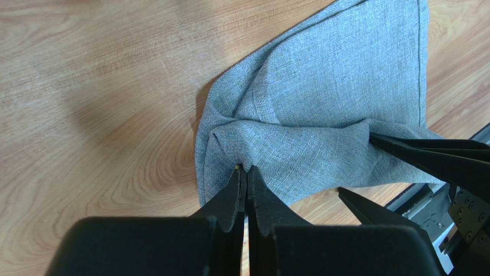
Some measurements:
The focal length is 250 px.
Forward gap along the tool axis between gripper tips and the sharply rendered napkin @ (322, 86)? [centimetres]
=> About 6.7 centimetres.
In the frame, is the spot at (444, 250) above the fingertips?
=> No.
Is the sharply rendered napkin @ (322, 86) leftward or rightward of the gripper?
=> Right.
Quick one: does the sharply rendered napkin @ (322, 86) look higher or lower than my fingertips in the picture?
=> Higher.
